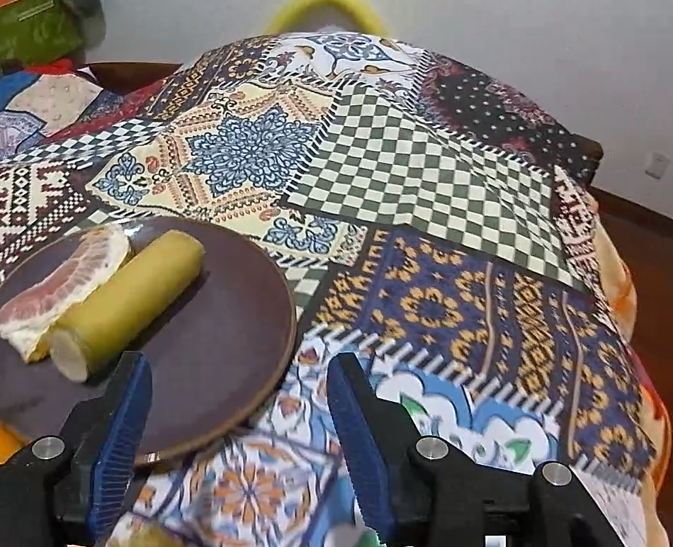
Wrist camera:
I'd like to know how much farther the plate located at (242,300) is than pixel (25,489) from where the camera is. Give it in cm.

20.4 centimeters

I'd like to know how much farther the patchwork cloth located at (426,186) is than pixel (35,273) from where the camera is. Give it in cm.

13.6 centimeters

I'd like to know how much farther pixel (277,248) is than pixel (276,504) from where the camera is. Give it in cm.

14.1 centimeters

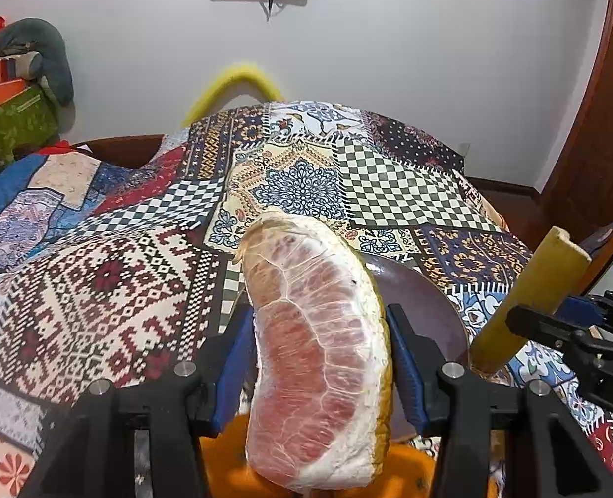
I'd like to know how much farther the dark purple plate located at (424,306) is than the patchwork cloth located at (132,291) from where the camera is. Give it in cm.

3.6 centimeters

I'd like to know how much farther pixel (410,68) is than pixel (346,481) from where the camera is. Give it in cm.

112.9 centimeters

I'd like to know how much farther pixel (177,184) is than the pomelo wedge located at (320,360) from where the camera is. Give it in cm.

32.5 centimeters

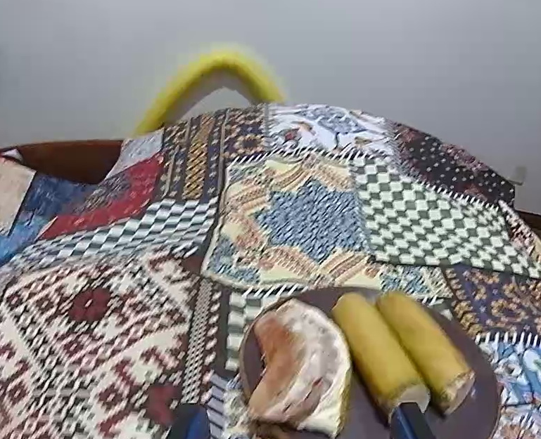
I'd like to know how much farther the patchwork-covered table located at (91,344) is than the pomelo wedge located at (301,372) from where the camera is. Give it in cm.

3.9 centimeters

